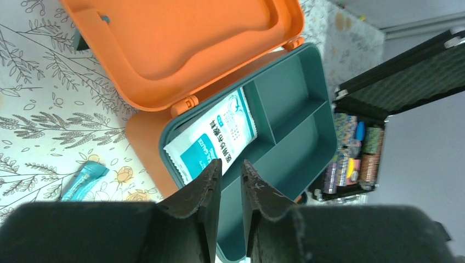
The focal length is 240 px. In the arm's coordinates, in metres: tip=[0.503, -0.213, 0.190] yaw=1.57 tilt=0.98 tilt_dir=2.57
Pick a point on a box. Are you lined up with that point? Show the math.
Box: at (181, 50)
Going straight down, the gripper lands at: (193, 152)
Offset right in the picture ≈ 0.009 m, ignoring height (the point only appears left of the landing spot because of the viewpoint)
Offset up in the picture ≈ 0.087 m
Picture right, in the arm's axes = (cos(yaw), sin(yaw)) = (cos(1.57), sin(1.57)) = (0.001, 1.000)
Picture up, in the arm's axes = (-sin(yaw), cos(yaw)) = (-1.000, 0.001)
Move = offset right × picture right + offset up × picture up = 0.009 × (0.001, 1.000) + 0.087 × (-1.000, 0.001) = (-0.087, 0.009) m
New position = tip + move = (0.503, -0.213) + (-0.087, 0.009) = (0.416, -0.204) m
Distance to move = √((-0.087)² + 0.009²) = 0.087 m
Lined up (within 0.02 m)? 0.087 ≥ 0.02, so no
